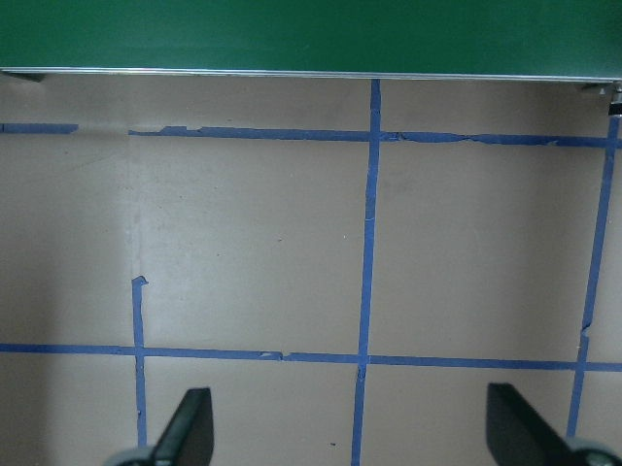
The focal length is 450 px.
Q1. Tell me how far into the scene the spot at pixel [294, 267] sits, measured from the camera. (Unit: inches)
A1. 18.9

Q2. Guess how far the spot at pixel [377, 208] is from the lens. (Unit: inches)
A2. 18.4

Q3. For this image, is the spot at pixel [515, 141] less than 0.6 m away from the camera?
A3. yes

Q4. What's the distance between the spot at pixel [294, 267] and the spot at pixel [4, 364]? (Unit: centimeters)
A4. 34.8

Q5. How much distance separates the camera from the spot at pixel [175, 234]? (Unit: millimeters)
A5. 477

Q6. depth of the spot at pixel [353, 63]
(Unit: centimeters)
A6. 37.9

